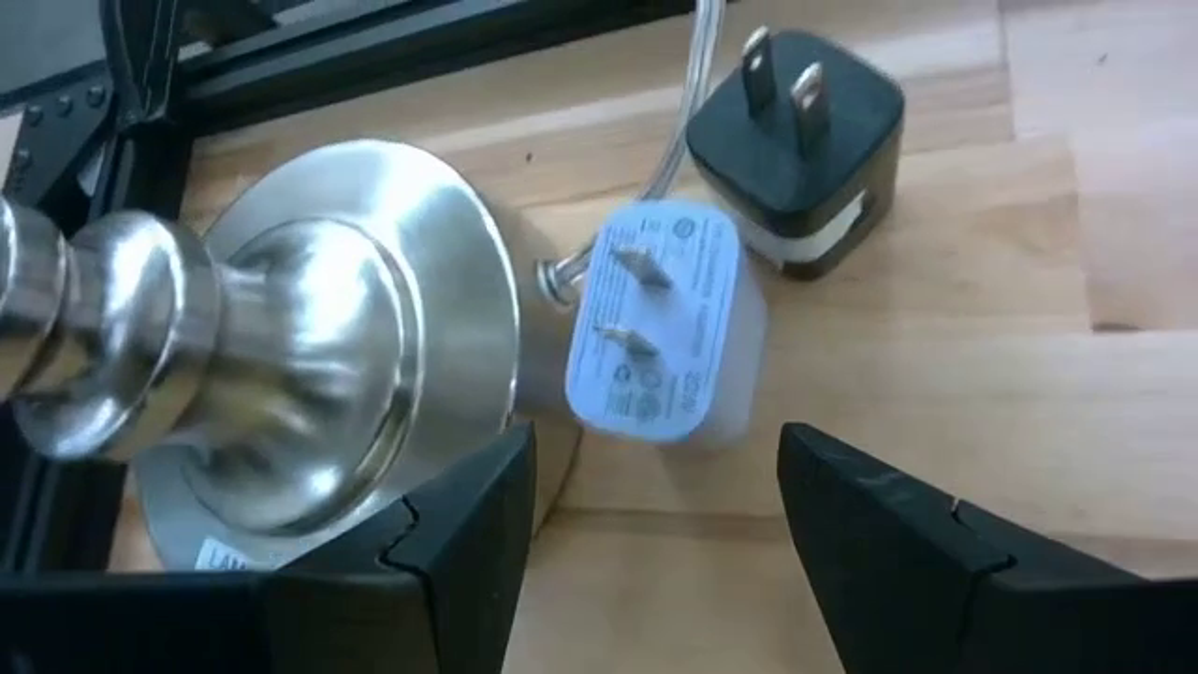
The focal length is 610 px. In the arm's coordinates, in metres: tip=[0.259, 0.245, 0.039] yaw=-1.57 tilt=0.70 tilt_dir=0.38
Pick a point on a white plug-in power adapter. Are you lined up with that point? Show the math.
White plug-in power adapter: pixel (667, 345)
Going straight down, the gripper lands at: (660, 448)
Error right in the picture ≈ 0.004 m
Error up in the picture ≈ 0.016 m
Picture right, in the arm's axes = (cos(yaw), sin(yaw)) = (cos(-1.57), sin(-1.57)) = (0.001, -1.000)
Picture up, in the arm's axes = (-sin(yaw), cos(yaw)) = (1.000, 0.001)
Move = error right × picture right + error up × picture up = 0.004 × (0.001, -1.000) + 0.016 × (1.000, 0.001) = (0.016, -0.004) m
Goal = tip + move = (0.259, 0.245) + (0.016, -0.004) = (0.275, 0.241) m
Length of the move = √(0.016² + (-0.004)²) = 0.016 m
Lined up (within 0.02 m)? 0.016 < 0.02, so yes
